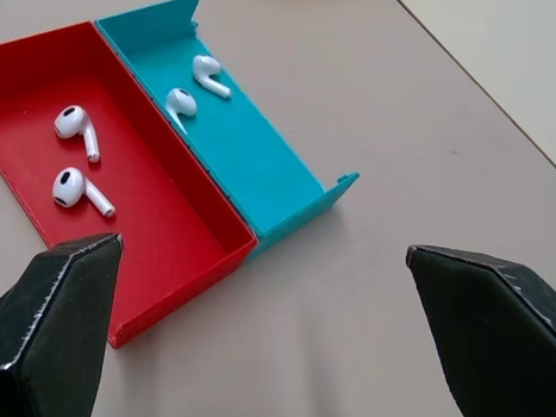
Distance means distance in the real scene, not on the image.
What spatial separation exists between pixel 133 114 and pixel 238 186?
0.068m

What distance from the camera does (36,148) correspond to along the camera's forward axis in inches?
8.95

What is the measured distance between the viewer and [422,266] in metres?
0.100

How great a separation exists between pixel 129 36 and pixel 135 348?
0.580 ft

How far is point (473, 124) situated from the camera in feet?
1.198

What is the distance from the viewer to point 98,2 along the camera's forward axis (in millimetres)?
293

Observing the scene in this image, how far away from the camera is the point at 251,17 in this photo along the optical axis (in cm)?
33.8

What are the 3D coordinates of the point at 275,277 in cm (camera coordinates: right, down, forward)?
(-0.2, 3.5, 24.3)

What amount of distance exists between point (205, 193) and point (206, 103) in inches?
3.09

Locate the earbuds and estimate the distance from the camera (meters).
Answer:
[182,104], 0.265 meters

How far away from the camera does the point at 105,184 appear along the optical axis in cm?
23.1

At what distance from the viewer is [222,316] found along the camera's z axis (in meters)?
0.223

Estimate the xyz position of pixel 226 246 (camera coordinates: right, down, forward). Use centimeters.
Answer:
(-2.6, 1.9, 23.3)

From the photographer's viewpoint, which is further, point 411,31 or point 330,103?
point 411,31

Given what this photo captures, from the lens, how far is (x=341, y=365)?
0.232m

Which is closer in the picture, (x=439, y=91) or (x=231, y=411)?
(x=231, y=411)

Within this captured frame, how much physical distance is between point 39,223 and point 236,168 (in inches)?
4.28

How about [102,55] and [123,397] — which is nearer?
[123,397]
